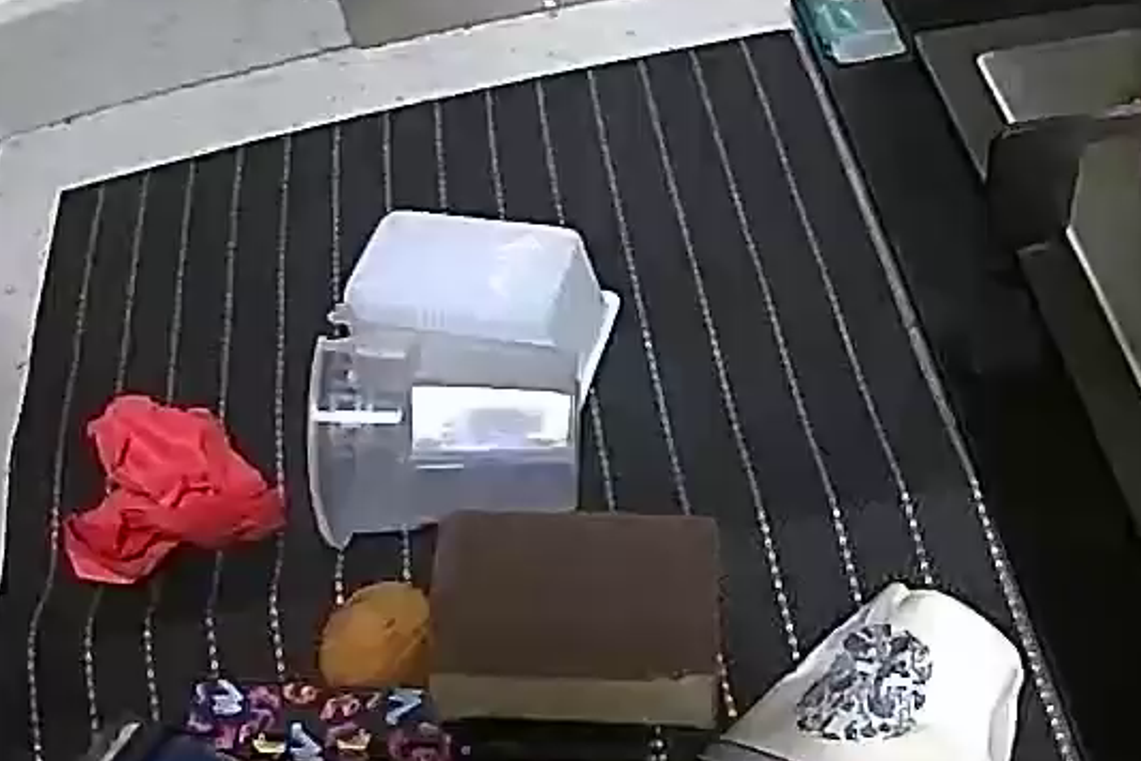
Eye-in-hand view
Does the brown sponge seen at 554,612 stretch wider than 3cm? Yep.
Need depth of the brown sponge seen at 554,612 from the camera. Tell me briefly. Roughly 30.9cm from the viewpoint.
